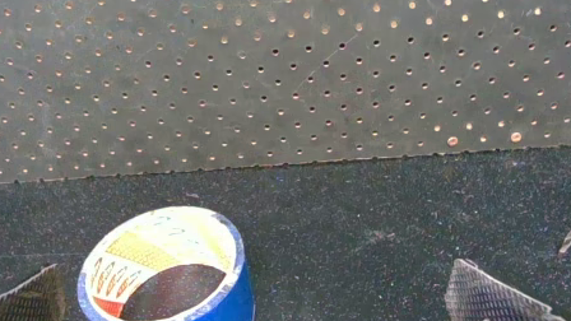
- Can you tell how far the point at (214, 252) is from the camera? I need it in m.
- 0.271m
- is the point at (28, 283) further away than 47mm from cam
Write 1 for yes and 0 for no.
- 1
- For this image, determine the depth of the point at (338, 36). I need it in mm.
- 312mm
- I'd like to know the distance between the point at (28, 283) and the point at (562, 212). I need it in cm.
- 32.9cm
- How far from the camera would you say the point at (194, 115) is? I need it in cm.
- 34.7cm
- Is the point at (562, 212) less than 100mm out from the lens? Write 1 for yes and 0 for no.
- 0
